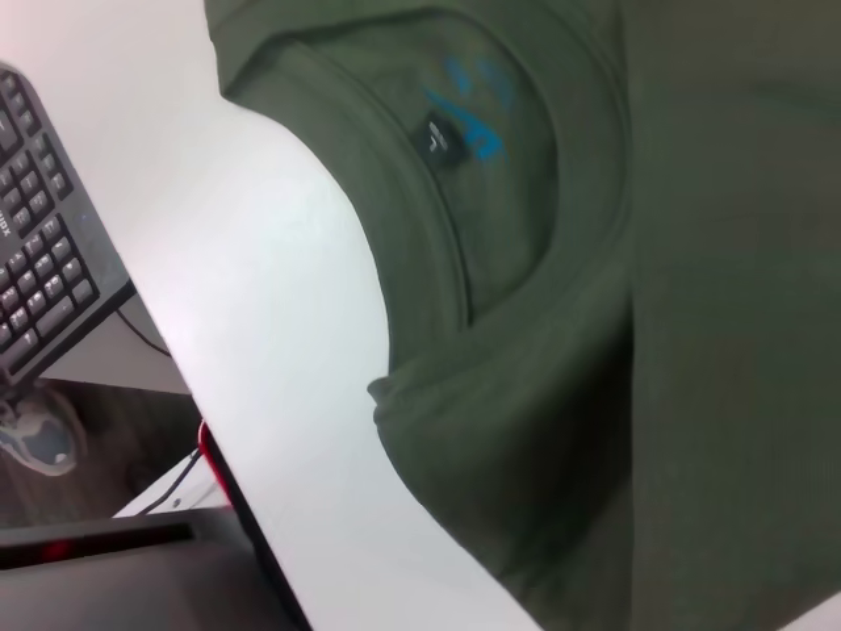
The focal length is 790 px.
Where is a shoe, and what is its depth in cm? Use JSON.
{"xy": [42, 433], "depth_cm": 106.9}
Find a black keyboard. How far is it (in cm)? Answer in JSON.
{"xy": [66, 281], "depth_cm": 53.9}
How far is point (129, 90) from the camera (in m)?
0.32
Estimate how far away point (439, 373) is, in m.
0.24
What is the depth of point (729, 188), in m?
0.22
